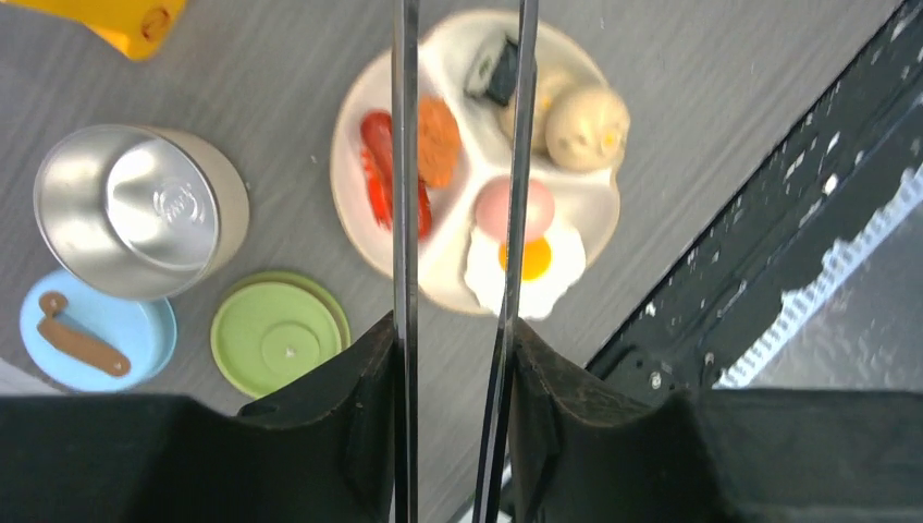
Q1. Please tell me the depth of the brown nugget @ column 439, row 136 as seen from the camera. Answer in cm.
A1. I'd say 30.3 cm.

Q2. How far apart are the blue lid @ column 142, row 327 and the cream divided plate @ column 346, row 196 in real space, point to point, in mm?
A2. Around 194 mm, point to point.

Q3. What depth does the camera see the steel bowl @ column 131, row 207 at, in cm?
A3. Roughly 35.6 cm from the viewpoint.

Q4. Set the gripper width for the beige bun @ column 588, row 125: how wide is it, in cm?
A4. It measures about 5.4 cm.

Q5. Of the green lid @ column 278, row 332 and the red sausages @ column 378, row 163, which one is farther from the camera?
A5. I'd go with the green lid.

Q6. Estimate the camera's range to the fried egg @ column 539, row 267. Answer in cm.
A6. The fried egg @ column 539, row 267 sits about 35.2 cm away.

